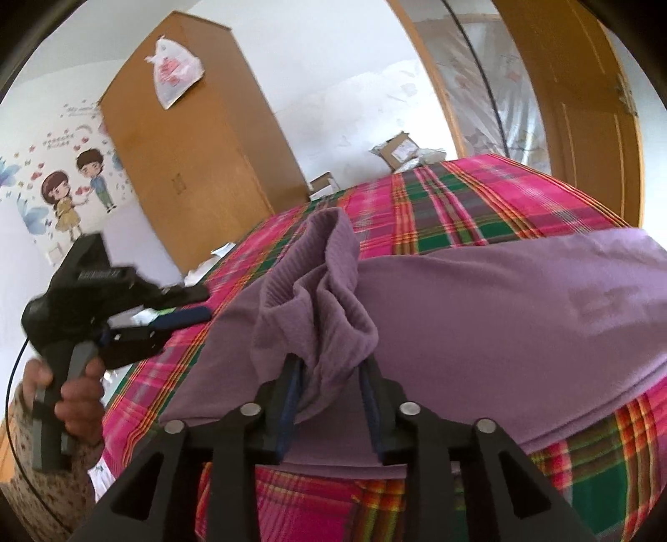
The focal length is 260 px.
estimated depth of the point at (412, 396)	12.9 centimetres
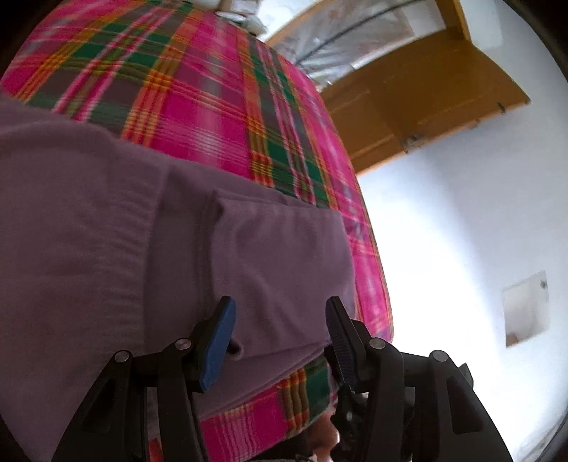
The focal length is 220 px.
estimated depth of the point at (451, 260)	114.6 centimetres
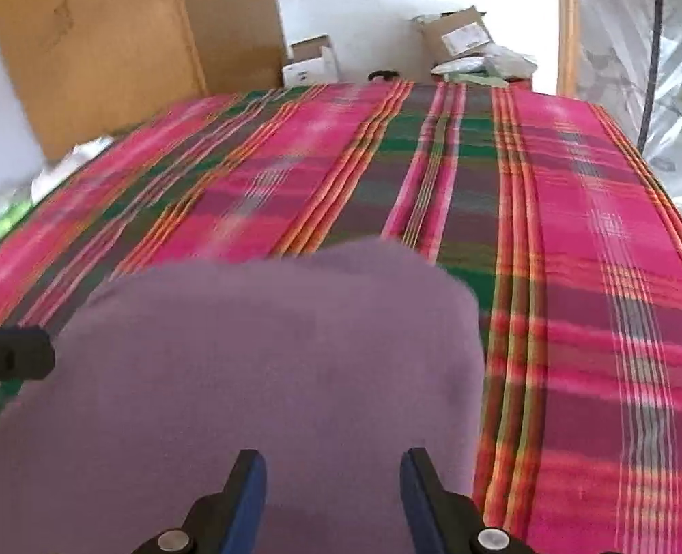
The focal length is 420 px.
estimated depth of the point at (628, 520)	11.9 centimetres
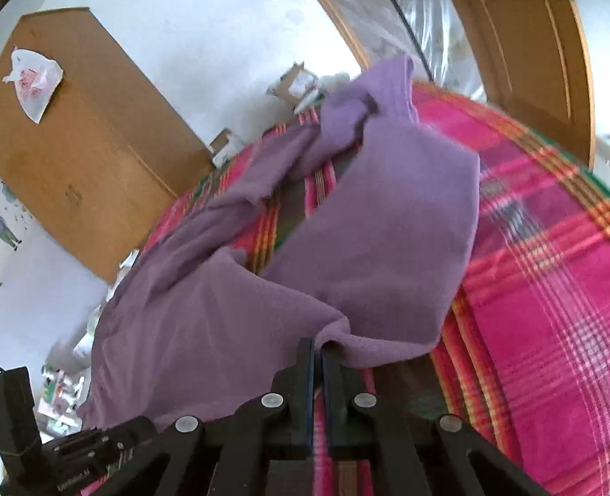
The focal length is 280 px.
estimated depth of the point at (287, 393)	8.2 centimetres
